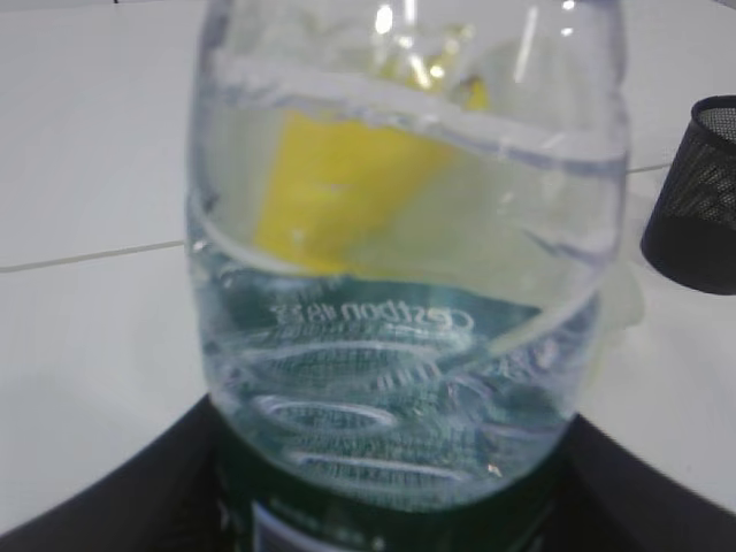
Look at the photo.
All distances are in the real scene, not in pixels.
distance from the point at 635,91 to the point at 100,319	23 inches.
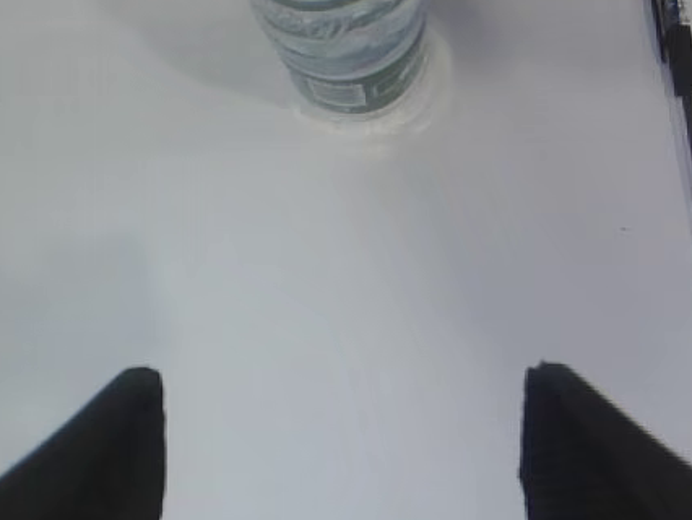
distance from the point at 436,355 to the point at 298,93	5 inches.
